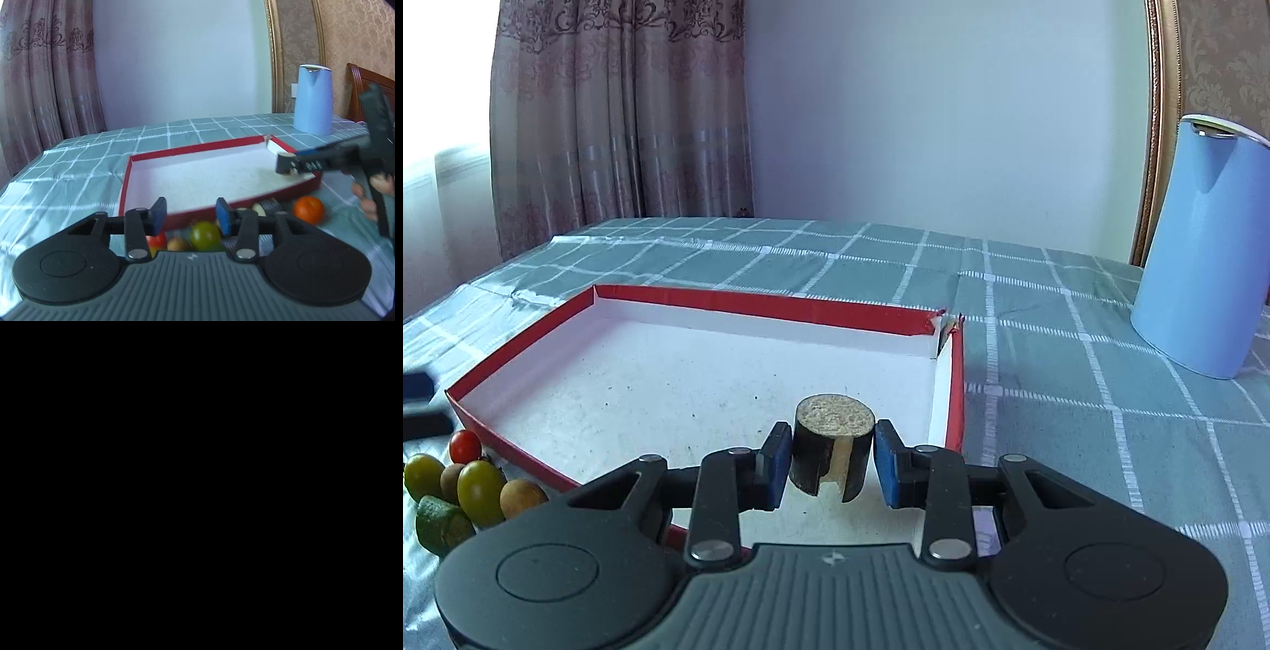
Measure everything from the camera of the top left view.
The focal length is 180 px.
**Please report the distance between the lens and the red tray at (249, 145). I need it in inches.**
Maybe 16.1 inches.

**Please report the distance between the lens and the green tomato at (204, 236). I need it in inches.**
Maybe 7.0 inches.

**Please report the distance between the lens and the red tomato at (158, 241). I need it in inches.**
Maybe 7.3 inches.

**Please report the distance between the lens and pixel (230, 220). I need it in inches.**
Maybe 3.8 inches.

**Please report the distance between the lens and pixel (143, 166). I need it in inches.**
Maybe 14.5 inches.

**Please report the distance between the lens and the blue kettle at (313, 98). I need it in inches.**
Maybe 18.9 inches.

